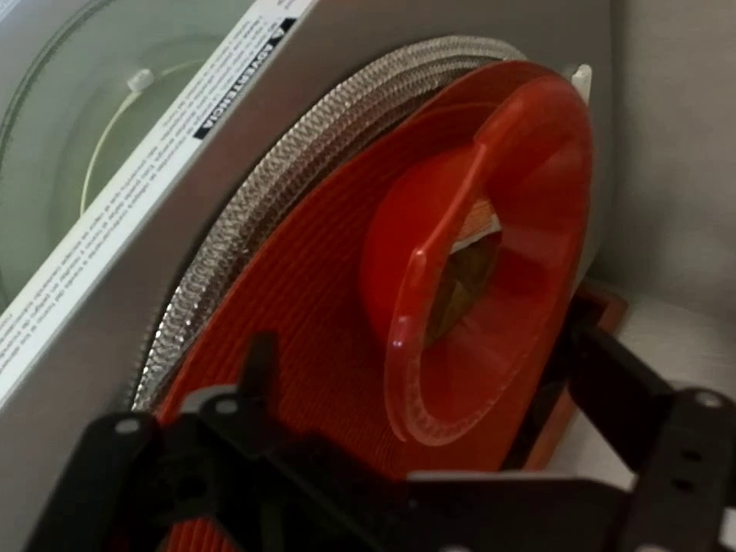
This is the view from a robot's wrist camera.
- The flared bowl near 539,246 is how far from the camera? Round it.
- approximately 27 cm
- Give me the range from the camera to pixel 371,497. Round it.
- approximately 8 cm
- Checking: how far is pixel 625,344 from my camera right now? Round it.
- approximately 67 cm
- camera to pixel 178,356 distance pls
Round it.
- approximately 17 cm
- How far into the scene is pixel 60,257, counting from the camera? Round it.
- approximately 17 cm
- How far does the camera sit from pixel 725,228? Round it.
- approximately 54 cm
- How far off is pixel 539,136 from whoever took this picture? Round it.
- approximately 21 cm
